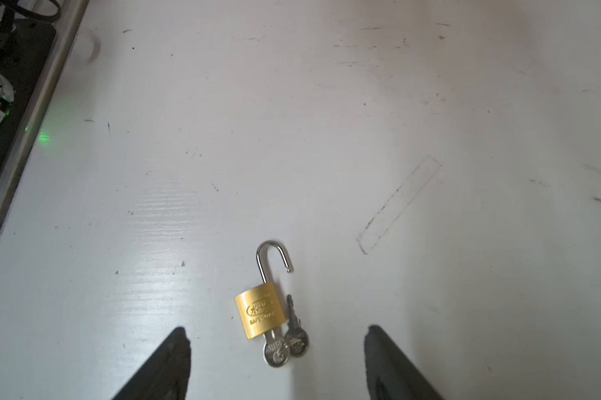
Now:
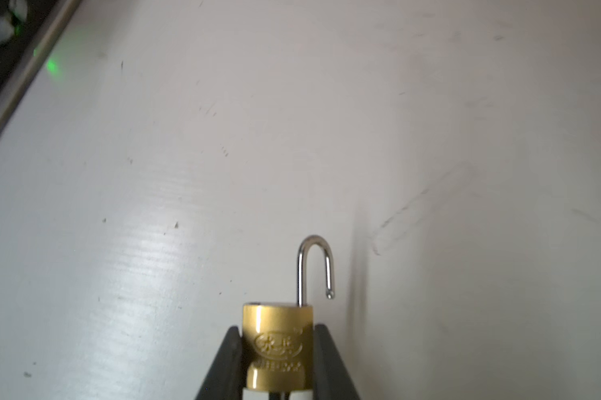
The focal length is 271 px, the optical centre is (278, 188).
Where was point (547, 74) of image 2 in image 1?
[489, 62]
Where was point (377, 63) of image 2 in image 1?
[338, 80]
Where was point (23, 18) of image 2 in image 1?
[11, 101]
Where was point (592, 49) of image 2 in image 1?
[524, 32]
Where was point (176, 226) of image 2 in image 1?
[182, 264]
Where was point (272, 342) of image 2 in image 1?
moved
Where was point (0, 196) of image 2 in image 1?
[16, 269]
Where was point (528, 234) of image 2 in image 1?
[494, 209]
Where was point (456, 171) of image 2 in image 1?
[422, 165]
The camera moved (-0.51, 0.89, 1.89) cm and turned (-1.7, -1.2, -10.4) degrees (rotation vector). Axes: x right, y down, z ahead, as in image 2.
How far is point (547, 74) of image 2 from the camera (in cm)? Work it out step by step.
Match in image 1: (489, 62)
Lens distortion: small, but non-square pixels can throw off triangulation
Depth ≈ 21.7 cm
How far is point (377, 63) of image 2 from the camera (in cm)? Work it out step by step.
Match in image 1: (338, 80)
Lens distortion: small, but non-square pixels can throw off triangulation
Depth ≈ 21.6 cm
